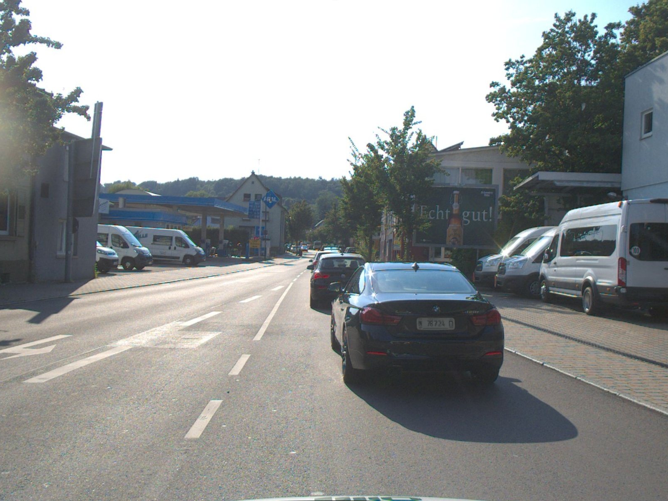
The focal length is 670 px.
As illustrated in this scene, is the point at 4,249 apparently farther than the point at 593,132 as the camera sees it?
No

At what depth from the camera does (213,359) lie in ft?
30.9

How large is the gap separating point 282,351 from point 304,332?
2.49m

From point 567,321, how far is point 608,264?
7.40 ft

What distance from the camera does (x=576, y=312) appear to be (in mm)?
16929

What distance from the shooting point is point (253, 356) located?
9912 millimetres

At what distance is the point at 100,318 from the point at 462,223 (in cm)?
1976

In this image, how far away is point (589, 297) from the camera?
1732 cm

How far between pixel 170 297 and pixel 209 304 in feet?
8.64

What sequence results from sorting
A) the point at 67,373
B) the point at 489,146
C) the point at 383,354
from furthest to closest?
1. the point at 489,146
2. the point at 67,373
3. the point at 383,354

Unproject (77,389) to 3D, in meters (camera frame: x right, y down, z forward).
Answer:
(-2.86, 1.47, 7.52)

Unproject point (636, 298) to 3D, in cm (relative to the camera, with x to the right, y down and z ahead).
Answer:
(680, 102, 1522)

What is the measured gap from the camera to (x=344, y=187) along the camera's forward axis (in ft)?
155

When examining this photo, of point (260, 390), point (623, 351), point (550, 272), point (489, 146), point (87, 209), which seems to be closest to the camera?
point (260, 390)

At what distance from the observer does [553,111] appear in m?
29.2

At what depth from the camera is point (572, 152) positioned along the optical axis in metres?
29.8

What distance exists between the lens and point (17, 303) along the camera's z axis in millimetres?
18205

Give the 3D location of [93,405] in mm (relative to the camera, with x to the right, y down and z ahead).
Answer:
(-2402, 1472, 6740)

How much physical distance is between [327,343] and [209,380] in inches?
138

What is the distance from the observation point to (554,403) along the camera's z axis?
681 cm

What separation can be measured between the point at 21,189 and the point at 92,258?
605cm

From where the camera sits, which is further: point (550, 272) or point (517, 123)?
point (517, 123)
